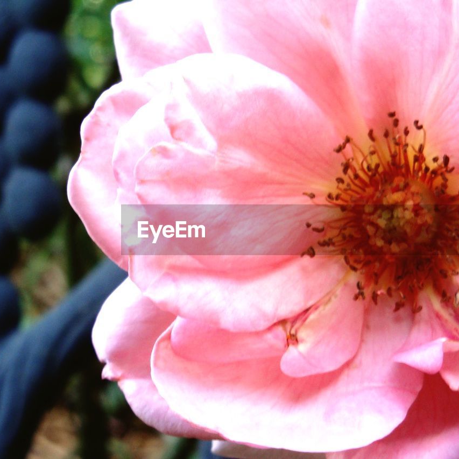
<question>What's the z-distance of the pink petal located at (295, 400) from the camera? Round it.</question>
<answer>Around 15 cm.</answer>
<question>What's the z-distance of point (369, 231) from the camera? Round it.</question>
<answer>Around 17 cm.</answer>
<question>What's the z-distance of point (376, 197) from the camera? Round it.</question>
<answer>Around 17 cm.</answer>
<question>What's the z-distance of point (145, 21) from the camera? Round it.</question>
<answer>Around 16 cm.</answer>
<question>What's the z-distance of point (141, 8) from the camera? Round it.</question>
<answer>Around 16 cm.</answer>
